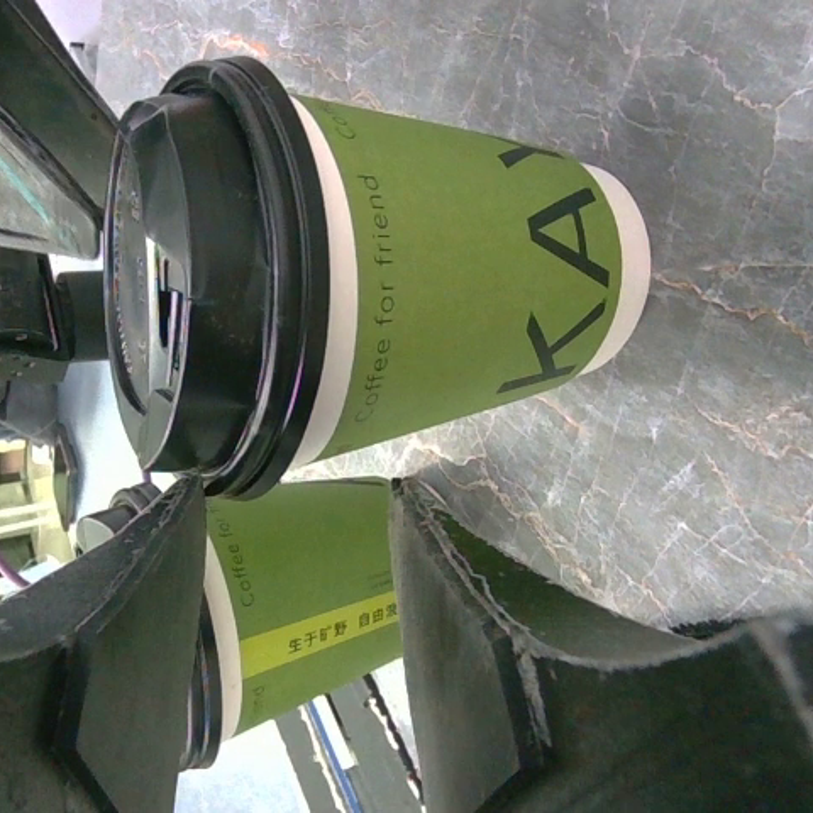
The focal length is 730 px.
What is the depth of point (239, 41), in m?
0.368
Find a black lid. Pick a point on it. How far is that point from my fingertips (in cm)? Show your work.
Where the fingertips would meet: at (296, 491), depth ≈ 15.0 cm
Black lid: at (215, 263), depth ≈ 11.8 cm
Forward = object depth − fingertip depth = 11.8 − 15.0 = -3.2 cm
Right of the fingertips ≈ -1.3 cm
Down from the fingertips ≈ -4.0 cm
Distance = √(forward² + right² + down²) = √((-3.2)² + (-1.3)² + (-4.0)²) = 5.3 cm
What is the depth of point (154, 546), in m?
0.103
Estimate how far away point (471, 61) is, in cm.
22.9
